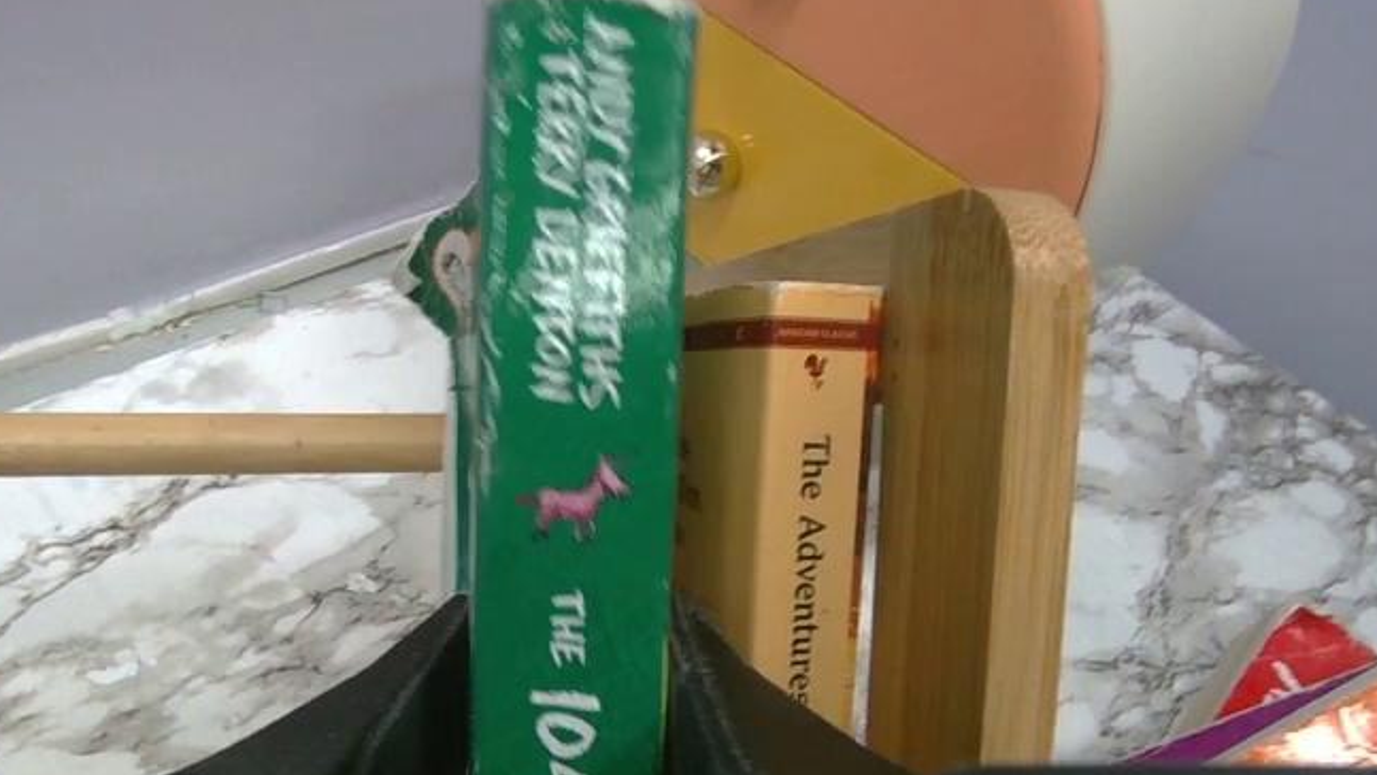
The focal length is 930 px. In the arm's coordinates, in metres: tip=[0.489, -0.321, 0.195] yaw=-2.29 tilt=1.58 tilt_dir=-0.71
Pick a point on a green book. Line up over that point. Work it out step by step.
Green book: at (590, 45)
Going straight down, the gripper lands at: (563, 613)
Offset right in the picture: about -0.010 m (as if seen from straight overhead; perspective puts the point's pixel right of the landing spot)
Offset up in the picture: about 0.016 m
Picture right, in the arm's axes = (cos(yaw), sin(yaw)) = (cos(-2.29), sin(-2.29)) = (-0.659, -0.752)
Picture up, in the arm's axes = (-sin(yaw), cos(yaw)) = (0.752, -0.659)
Move = offset right * picture right + offset up * picture up = -0.010 * (-0.659, -0.752) + 0.016 * (0.752, -0.659) = (0.019, -0.003) m
New position = tip + move = (0.489, -0.321) + (0.019, -0.003) = (0.508, -0.324) m
Distance to move = sqrt(0.019^2 + (-0.003)^2) = 0.019 m
Lined up already (within 0.02 m)? 0.019 < 0.02, so yes
